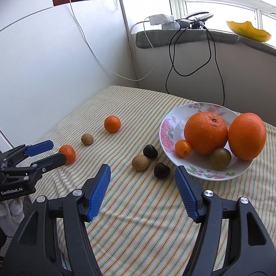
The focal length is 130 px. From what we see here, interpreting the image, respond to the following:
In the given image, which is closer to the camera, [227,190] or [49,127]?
[227,190]

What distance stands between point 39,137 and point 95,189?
388 mm

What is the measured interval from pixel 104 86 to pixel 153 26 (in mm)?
358

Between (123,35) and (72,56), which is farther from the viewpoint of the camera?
(123,35)

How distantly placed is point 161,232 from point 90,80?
48.2 centimetres

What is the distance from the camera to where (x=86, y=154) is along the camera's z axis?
24.9 centimetres

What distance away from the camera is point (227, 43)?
0.26 meters

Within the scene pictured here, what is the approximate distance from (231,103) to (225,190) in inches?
15.65

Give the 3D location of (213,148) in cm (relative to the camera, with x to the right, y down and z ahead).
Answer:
(10.6, 1.5, 16.2)

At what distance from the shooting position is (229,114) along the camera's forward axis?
8.42 inches

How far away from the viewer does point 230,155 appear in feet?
0.48

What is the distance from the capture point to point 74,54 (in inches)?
13.00

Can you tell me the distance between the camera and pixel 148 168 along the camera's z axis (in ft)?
0.67

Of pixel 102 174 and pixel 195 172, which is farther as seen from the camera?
pixel 195 172

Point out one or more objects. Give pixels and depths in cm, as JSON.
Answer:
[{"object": "dark round fruit", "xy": [161, 170], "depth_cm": 18.2}, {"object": "floral white plate", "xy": [169, 129], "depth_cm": 22.4}]

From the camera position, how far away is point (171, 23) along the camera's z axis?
0.35 metres

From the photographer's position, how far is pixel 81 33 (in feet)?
1.00

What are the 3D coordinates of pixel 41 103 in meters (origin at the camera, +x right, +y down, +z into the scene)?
(-0.294, -0.103, 0.310)
